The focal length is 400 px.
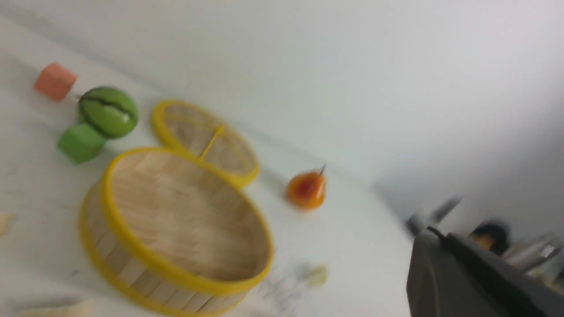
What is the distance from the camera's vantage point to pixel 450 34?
0.953 metres

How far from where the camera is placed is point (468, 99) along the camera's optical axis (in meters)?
1.116

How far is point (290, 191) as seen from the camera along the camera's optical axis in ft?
2.676

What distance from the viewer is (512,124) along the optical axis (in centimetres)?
125.4

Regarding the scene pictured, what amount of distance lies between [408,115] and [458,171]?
0.384 m

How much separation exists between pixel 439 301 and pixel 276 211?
70.1 cm

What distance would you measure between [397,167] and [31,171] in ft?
3.271

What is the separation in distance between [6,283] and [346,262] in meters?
0.612

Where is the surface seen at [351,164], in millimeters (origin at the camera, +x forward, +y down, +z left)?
(1140, 3, -191)

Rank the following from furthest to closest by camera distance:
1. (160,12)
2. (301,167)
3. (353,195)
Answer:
(353,195)
(301,167)
(160,12)

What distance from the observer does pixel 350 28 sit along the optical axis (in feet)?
2.808

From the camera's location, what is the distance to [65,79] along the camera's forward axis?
547mm

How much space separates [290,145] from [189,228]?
546 millimetres

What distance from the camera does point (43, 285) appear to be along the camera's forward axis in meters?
0.358

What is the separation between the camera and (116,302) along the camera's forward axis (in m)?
0.396

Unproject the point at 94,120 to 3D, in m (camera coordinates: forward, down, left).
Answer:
(0.525, -0.056, 0.250)

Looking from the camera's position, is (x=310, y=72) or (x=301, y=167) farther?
(x=301, y=167)

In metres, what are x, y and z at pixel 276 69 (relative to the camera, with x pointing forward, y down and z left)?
(0.861, -0.204, 0.018)

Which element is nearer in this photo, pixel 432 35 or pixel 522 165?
pixel 432 35

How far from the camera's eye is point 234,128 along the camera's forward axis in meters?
0.920

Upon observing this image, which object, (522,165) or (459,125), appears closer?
(459,125)

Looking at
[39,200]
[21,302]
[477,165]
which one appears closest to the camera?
[21,302]

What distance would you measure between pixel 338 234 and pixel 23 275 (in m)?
0.653
